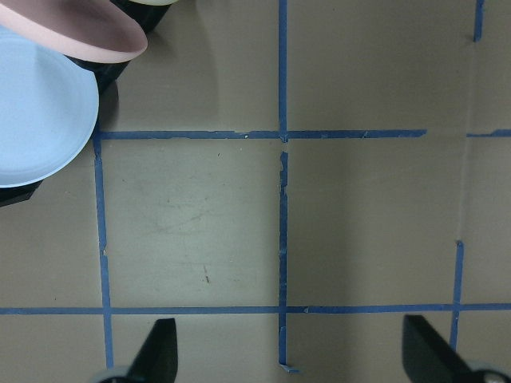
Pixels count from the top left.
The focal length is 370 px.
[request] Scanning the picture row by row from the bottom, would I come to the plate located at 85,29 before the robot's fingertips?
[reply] no
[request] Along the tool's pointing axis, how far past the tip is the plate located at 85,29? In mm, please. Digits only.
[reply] 217
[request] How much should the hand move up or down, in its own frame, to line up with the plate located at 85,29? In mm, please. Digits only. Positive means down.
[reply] -191
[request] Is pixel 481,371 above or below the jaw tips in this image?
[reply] below
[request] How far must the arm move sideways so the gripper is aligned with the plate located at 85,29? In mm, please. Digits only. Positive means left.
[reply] 179
